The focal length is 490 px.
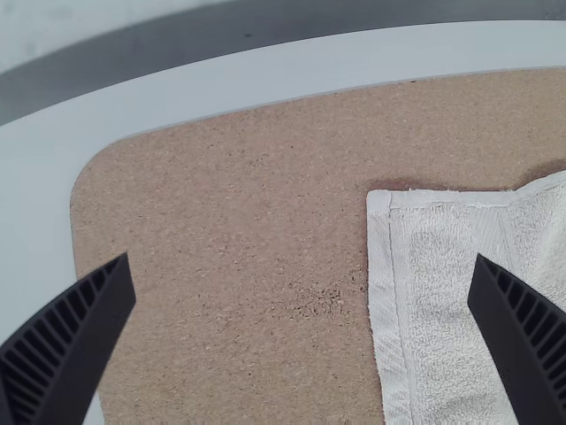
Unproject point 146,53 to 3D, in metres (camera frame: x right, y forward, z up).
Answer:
(-0.208, 0.574, 0.219)

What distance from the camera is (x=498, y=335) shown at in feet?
0.360

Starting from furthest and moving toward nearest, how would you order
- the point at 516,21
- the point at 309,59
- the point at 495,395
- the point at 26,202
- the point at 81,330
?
the point at 516,21 > the point at 309,59 > the point at 26,202 > the point at 495,395 > the point at 81,330

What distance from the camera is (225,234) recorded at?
254 mm

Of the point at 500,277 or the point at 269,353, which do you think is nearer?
the point at 500,277

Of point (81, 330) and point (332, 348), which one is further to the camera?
point (332, 348)

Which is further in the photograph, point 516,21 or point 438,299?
point 516,21

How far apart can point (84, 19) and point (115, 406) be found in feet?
1.577

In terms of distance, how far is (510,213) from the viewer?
0.265 meters

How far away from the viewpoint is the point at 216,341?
0.771ft

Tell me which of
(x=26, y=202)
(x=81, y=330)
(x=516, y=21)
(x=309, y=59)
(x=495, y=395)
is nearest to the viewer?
(x=81, y=330)

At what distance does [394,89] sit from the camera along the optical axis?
0.950ft

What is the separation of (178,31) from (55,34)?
0.555 ft

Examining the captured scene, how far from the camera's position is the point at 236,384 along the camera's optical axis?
0.748ft

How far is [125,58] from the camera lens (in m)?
0.573

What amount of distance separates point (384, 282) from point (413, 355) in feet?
0.135

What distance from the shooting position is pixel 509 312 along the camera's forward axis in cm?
10.3

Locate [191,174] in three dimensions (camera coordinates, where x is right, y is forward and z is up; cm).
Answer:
(-6.3, 26.5, 2.6)

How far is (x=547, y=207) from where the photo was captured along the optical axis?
26.5 cm

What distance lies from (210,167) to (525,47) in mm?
248

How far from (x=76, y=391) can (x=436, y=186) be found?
227 millimetres

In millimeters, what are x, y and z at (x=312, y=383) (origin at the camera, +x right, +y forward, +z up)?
(4, 230, -80)

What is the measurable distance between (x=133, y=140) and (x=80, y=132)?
0.129ft
